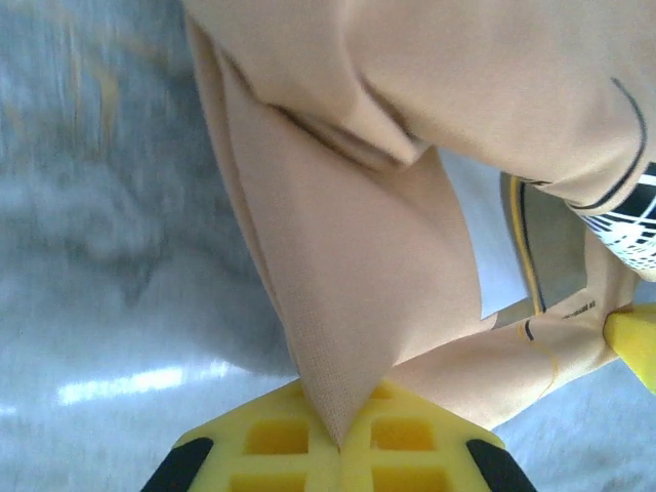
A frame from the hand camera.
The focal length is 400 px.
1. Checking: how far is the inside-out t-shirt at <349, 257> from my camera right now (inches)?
3.4
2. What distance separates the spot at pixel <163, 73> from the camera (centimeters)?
10.3
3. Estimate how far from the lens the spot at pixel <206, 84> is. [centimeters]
9.0
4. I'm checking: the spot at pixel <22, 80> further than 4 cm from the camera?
Yes.
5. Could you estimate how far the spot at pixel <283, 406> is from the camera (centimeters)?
7.4
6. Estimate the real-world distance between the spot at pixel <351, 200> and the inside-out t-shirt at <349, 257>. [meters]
0.013
